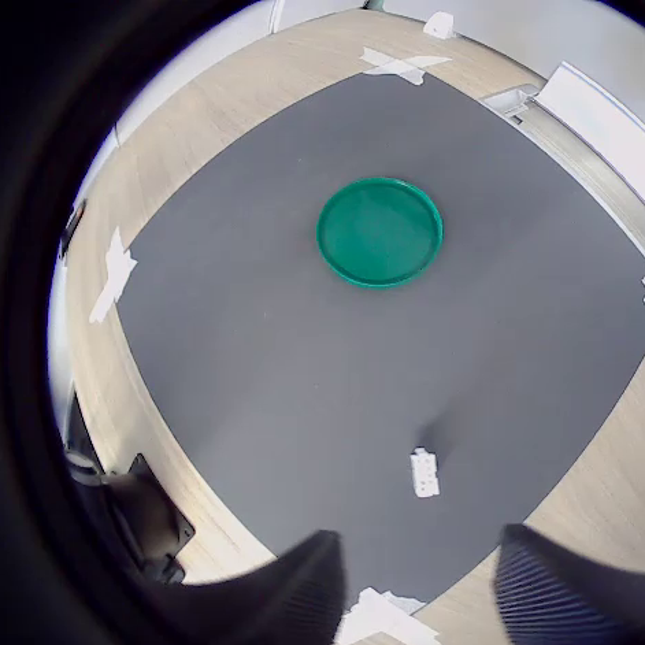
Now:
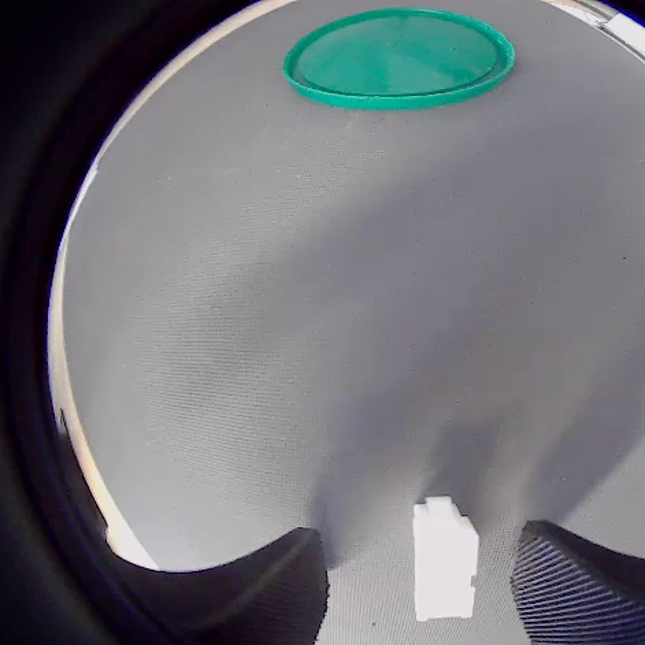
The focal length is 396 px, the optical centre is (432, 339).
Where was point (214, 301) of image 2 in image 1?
[317, 380]
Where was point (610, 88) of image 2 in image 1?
[502, 224]
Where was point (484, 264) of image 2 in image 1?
[426, 358]
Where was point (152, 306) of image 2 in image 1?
[276, 382]
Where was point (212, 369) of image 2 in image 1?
[320, 408]
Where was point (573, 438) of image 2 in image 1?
[470, 423]
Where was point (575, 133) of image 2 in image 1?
[470, 280]
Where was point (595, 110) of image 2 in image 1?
[485, 255]
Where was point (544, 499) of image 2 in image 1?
[462, 448]
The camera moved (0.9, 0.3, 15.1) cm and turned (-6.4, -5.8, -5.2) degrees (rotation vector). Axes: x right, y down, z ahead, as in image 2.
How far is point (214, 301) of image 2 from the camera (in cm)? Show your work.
Match in image 1: (317, 380)
Lens distortion: too large to triangulate
Depth ≈ 8.3 cm
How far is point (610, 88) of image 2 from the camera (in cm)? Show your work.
Match in image 1: (502, 224)
Lens distortion: too large to triangulate
Depth ≈ 10.6 cm
